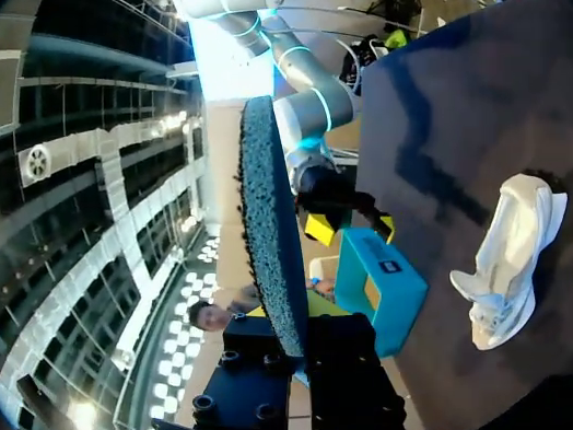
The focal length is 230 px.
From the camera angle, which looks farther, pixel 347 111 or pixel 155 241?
pixel 155 241

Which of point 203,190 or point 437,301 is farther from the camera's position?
point 203,190

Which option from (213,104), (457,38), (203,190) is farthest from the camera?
(203,190)

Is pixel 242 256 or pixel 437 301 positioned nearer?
pixel 437 301

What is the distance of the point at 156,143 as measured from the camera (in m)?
5.217

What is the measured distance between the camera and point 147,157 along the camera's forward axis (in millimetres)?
4894

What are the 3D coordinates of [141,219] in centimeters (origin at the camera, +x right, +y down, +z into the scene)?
(-330.7, 14.1, 453.7)

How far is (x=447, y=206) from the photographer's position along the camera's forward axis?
423mm

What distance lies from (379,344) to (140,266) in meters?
5.327

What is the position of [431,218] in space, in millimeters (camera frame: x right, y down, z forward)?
(353, 12, 487)

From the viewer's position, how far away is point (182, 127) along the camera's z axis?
6.052 m

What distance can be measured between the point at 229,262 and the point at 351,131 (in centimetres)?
202.3

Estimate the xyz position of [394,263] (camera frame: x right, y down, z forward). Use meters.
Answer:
(0.299, 0.139, 0.590)

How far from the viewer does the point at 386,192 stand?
2.429 ft

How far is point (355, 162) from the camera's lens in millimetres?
2004

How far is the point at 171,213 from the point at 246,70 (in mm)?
5298

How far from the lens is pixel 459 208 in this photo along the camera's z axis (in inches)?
15.04

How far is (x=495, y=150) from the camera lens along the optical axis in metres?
0.266

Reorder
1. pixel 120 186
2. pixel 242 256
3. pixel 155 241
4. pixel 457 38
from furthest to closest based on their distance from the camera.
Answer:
pixel 155 241 > pixel 120 186 > pixel 242 256 > pixel 457 38

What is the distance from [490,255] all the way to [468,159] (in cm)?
21.9

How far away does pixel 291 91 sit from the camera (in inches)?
79.10

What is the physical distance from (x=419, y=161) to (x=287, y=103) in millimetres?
376

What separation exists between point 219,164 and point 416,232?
2264mm
